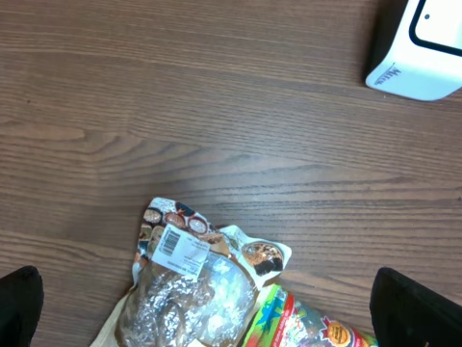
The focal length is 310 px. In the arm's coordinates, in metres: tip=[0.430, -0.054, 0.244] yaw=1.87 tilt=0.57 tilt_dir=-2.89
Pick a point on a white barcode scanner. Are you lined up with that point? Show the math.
White barcode scanner: at (430, 63)
Spot straight below the gripper: (194, 232)
Error right in the picture ≈ 0.227 m
Error up in the picture ≈ 0.167 m
Picture right, in the arm's axes = (cos(yaw), sin(yaw)) = (cos(1.87), sin(1.87)) = (-0.295, 0.956)
Picture up, in the arm's axes = (-sin(yaw), cos(yaw)) = (-0.956, -0.295)
Move = error right * picture right + error up * picture up = 0.227 * (-0.295, 0.956) + 0.167 * (-0.956, -0.295) = (-0.227, 0.168) m
Goal = tip + move = (0.430, -0.054) + (-0.227, 0.168) = (0.203, 0.114) m
Distance to move = sqrt((-0.227)^2 + 0.168^2) = 0.282 m
Lined up (within 0.02 m)? 0.282 >= 0.02, so no
